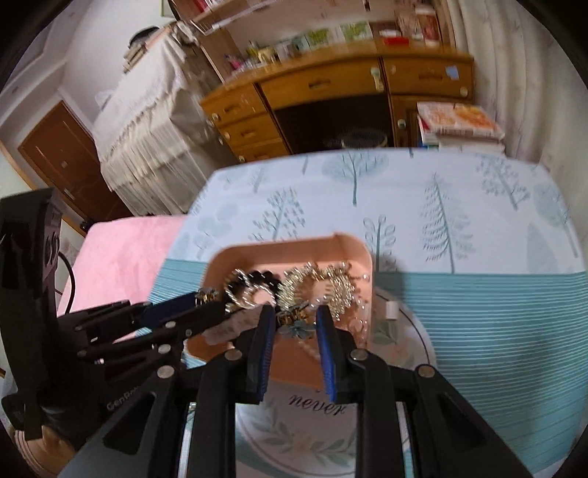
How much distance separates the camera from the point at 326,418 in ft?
0.519

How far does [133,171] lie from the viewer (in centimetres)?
128.3

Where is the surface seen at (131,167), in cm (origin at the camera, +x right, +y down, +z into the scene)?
(-120.9, -63.8, 125.3)

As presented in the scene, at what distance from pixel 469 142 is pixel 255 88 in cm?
80.8

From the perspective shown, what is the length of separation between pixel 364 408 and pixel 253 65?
1.376 metres

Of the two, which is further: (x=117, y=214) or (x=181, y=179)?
(x=117, y=214)

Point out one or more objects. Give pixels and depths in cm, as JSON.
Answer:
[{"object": "blue flower", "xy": [297, 323], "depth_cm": 12.2}, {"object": "pink tray", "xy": [286, 253], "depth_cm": 23.6}, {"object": "round printed mat", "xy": [340, 424], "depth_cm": 15.1}]

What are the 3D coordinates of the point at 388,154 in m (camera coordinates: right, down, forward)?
(0.139, -0.148, 0.292)

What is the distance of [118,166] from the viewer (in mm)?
1298

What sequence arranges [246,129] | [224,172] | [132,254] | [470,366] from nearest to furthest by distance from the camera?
1. [470,366]
2. [224,172]
3. [132,254]
4. [246,129]

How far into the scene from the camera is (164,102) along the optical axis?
2.755 feet

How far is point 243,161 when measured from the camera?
1.150m

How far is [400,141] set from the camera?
2.517 ft

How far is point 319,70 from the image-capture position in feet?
2.007

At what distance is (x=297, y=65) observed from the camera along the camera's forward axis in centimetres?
61.6

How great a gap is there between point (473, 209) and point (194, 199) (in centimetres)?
156.4

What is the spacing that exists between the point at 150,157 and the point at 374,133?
1.344 metres

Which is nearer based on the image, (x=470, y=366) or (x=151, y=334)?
(x=151, y=334)
